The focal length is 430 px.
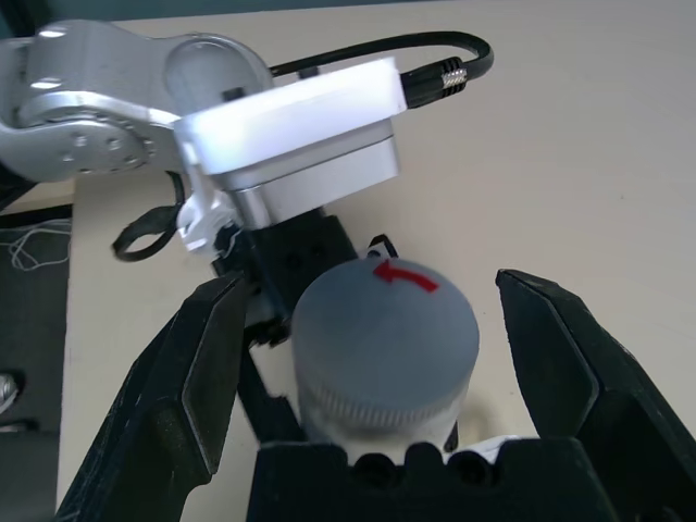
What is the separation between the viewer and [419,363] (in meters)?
0.10

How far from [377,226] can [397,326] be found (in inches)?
10.26

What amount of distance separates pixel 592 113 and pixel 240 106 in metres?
0.50

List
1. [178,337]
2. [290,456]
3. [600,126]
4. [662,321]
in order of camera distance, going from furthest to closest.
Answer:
[600,126] > [662,321] > [178,337] > [290,456]

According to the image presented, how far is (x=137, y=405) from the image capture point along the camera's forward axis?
74 millimetres

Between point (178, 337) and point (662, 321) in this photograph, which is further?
point (662, 321)

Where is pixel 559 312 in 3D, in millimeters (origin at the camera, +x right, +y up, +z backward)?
(48, -11, -93)

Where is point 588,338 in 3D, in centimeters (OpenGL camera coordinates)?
(4.9, -1.5, -8.5)

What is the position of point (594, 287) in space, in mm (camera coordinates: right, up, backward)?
(202, -21, -341)

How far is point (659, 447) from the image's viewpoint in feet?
0.22

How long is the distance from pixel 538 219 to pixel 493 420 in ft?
0.63

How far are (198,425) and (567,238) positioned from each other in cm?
36.7

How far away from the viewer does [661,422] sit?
6.8 centimetres

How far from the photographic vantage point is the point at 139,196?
0.38m

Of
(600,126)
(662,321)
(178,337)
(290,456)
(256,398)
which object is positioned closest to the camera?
(290,456)

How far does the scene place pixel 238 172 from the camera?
115 millimetres

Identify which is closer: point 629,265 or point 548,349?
point 548,349

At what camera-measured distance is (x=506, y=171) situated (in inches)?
16.36

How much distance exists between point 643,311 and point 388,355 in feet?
1.04

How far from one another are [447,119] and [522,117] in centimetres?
8.5

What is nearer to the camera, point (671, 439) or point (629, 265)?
point (671, 439)

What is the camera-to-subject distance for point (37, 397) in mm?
1038

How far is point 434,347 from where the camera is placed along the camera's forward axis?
0.345ft
